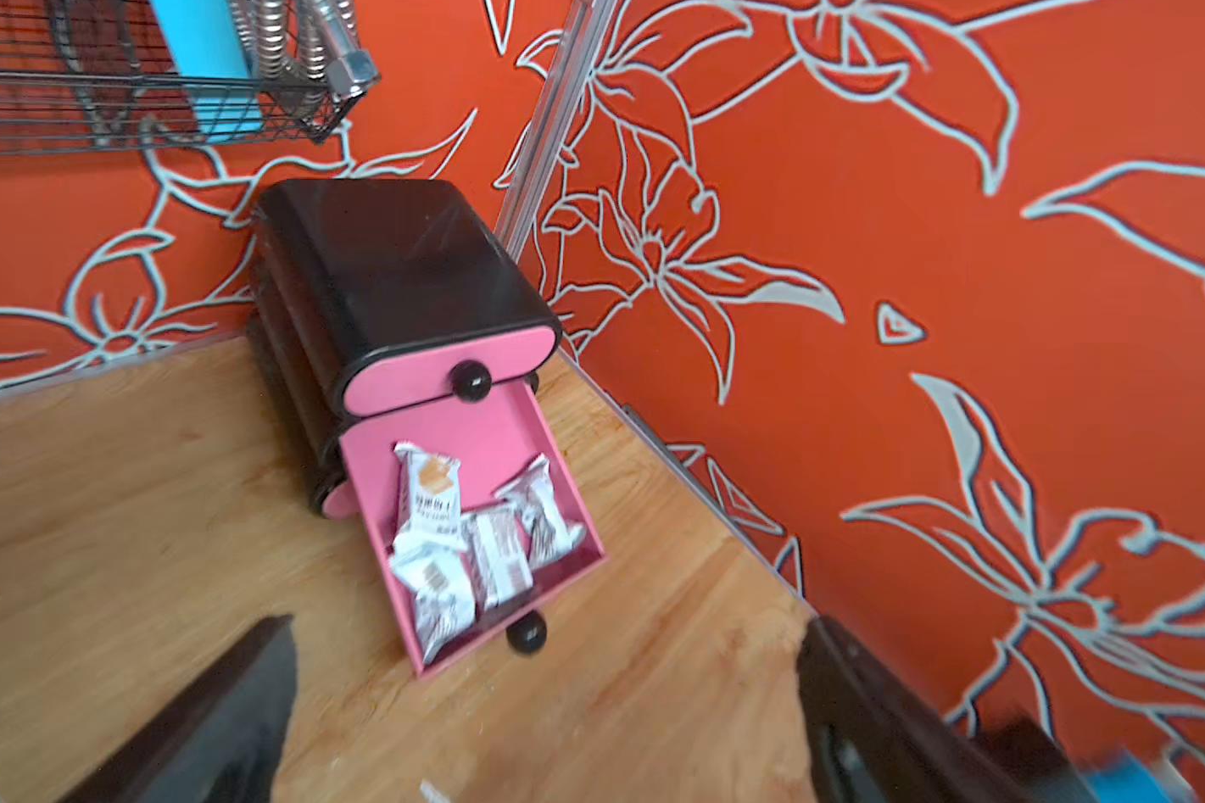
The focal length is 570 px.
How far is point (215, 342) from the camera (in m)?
0.558
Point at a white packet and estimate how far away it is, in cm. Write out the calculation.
Location: (432, 493)
Edge pixels: (428, 452), (428, 543)
Span in pixels = 543 − 452 = 91 px
True span ≈ 6.6 cm
Distance from the camera = focal length × true span / span in pixels = 570 × 6.6 / 91 = 41.3 cm
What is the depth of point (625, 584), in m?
0.526
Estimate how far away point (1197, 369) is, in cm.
39.4
